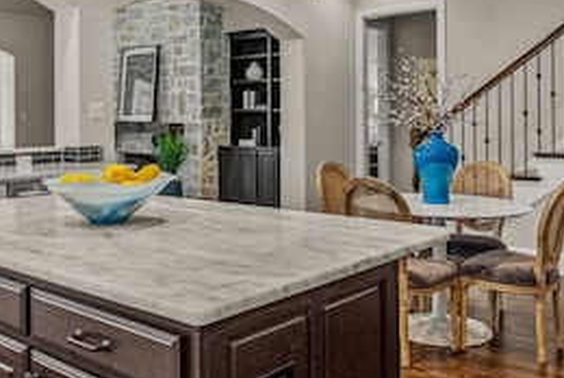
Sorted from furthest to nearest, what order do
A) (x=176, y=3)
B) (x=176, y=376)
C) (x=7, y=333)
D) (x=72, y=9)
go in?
(x=176, y=3), (x=72, y=9), (x=7, y=333), (x=176, y=376)

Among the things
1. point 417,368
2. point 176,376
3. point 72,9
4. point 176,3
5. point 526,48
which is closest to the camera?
point 176,376

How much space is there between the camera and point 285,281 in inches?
59.8

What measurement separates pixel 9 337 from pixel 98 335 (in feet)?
1.34

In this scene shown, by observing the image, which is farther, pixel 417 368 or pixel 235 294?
pixel 417 368

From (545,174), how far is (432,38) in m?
3.09

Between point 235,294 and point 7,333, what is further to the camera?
point 7,333

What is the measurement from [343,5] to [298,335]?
6.01 metres

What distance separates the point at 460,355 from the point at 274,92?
469 cm

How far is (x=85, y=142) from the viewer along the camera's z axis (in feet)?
15.5

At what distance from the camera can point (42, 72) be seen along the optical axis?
9035mm

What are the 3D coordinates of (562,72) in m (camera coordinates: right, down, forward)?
(2.43, -1.03, 6.13)

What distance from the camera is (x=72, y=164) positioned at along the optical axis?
4684mm

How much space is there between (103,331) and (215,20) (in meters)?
6.73

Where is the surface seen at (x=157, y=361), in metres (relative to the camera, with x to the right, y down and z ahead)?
(-0.25, 0.33, 1.39)

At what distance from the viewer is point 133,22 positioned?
840cm

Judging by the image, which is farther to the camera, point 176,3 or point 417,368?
point 176,3

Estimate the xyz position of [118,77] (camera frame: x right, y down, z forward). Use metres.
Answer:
(-2.05, -1.40, 8.43)

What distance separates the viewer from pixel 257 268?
1.64m

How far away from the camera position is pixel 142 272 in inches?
62.2

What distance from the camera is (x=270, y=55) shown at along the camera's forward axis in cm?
778

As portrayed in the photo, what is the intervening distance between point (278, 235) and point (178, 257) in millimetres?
402

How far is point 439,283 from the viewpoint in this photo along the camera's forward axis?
11.8 feet
